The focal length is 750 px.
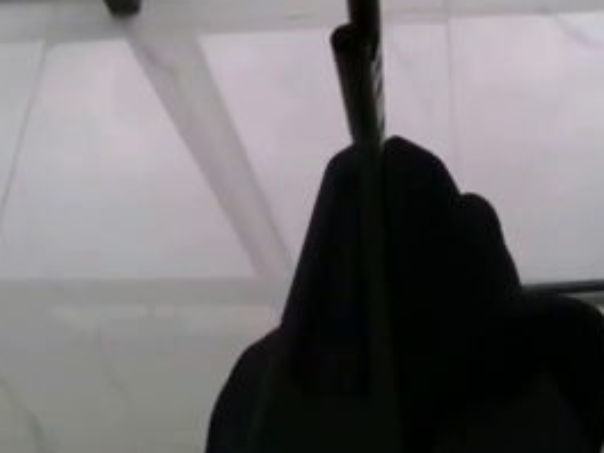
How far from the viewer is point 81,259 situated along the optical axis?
1.248m

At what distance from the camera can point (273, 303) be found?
3.823 ft

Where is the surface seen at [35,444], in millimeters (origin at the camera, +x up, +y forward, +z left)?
(-326, 1131, 400)

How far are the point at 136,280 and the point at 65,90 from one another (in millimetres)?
423

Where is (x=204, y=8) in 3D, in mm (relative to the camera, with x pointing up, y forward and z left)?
(424, 1434, 194)

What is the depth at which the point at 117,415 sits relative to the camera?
113.4 cm

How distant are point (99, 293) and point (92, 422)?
0.202m

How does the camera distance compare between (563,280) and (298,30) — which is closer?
(563,280)

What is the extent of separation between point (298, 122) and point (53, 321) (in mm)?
523

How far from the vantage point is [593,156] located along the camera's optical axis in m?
1.206

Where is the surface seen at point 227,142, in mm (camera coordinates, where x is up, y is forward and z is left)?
(145, 1305, 135)

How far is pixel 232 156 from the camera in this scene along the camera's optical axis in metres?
1.293

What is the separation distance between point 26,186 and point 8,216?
0.061 meters

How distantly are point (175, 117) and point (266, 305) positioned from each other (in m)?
0.398

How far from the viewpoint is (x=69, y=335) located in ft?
3.920

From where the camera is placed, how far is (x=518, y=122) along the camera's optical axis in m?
1.249

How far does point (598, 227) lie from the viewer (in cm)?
115.7

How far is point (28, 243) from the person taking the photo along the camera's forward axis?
1.272 m

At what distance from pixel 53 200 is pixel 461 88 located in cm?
73.5
